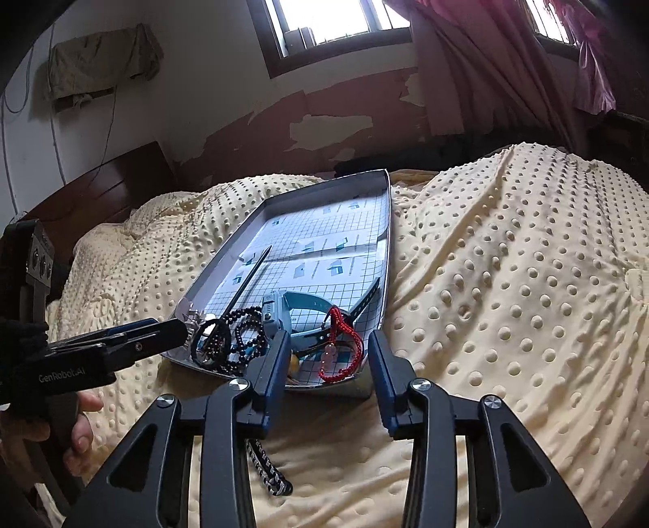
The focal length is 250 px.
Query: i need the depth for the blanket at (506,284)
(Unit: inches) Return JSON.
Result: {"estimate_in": 7.0}
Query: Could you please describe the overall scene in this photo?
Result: A shallow tray holding small items, such as beaded bands and a blue clip, rests on a cream, dotted cover in a room with worn walls. Black gripper jaws reach in from the bottom edge, and a hand is visible at the left. Pinkish curtains hang by the windows in the background.
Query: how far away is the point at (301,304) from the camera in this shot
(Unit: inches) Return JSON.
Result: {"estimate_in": 8.6}
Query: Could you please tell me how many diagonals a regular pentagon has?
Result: A regular pentagon has five diagonals.
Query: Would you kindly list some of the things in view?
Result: Tray, beaded bands, blue clip, dark stick, bed cover, curtains, windows, gripper jaws, hand
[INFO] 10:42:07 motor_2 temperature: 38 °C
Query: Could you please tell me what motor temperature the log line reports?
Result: 38 °C
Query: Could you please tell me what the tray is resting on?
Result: The tray is resting on a cream bed cover with a raised dotted texture.
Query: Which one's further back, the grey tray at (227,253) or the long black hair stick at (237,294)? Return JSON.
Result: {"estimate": "grey tray"}
